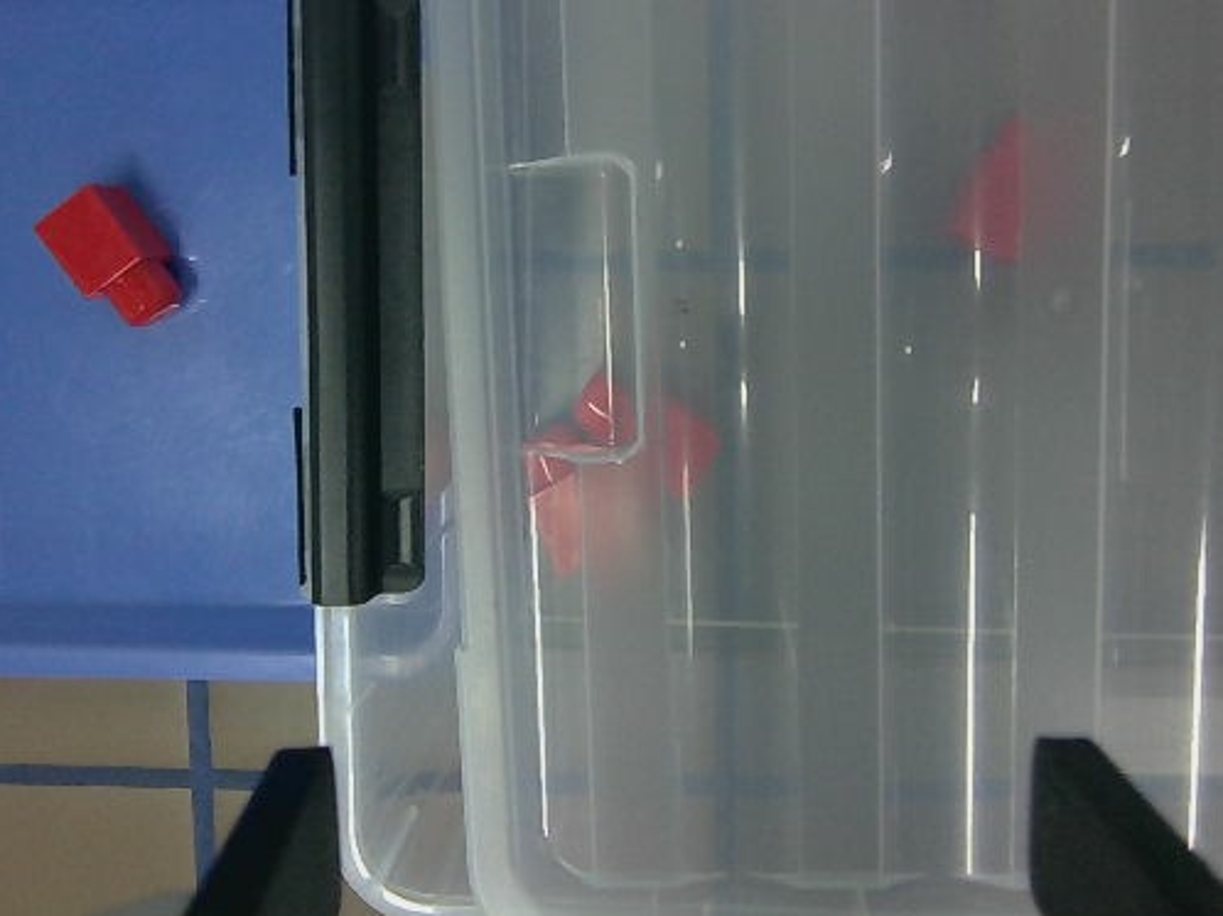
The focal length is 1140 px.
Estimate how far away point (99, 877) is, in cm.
53.2
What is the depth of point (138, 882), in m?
0.531
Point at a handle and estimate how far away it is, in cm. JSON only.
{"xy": [354, 60], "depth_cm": 30.8}
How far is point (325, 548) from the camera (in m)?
0.321
